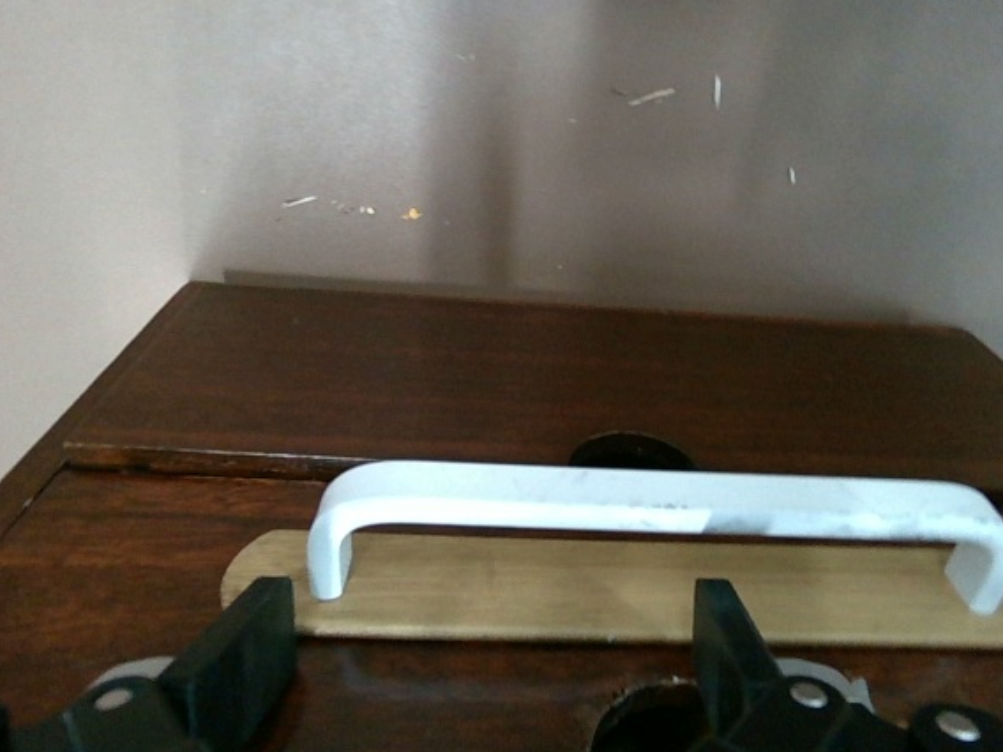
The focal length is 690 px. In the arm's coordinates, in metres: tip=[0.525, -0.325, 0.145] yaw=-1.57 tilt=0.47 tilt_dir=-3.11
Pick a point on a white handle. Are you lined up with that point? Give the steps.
White handle: at (399, 489)
Where the gripper would land: (494, 596)
Gap right in the image ≈ -0.017 m
Gap up in the image ≈ 0.038 m
Image right, in the arm's axes = (cos(yaw), sin(yaw)) = (cos(-1.57), sin(-1.57)) = (0.001, -1.000)
Image up, in the arm's axes = (-sin(yaw), cos(yaw)) = (1.000, 0.001)
Move = gap right * image right + gap up * image up = -0.017 * (0.001, -1.000) + 0.038 * (1.000, 0.001) = (0.038, 0.017) m
Goal = tip + move = (0.525, -0.325) + (0.038, 0.017) = (0.563, -0.308) m
Length of the move = sqrt(0.038^2 + 0.017^2) = 0.042 m
Lined up (within 0.02 m)? 0.042 >= 0.02, so no
